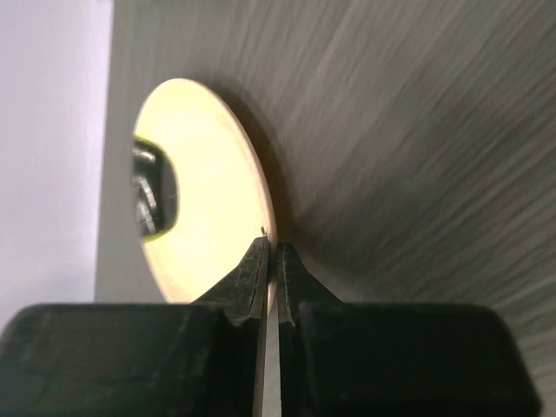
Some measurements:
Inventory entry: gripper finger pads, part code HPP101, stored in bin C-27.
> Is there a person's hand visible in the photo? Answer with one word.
No
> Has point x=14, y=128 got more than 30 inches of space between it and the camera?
No.
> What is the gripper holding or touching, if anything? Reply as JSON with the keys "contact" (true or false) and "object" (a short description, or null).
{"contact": true, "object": "round cream plate-like disc, at its edge"}
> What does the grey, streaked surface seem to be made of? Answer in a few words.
Wood or wood-look laminate
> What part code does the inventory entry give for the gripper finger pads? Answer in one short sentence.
The part code is HPP101.
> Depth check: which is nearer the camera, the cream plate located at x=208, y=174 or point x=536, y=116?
point x=536, y=116
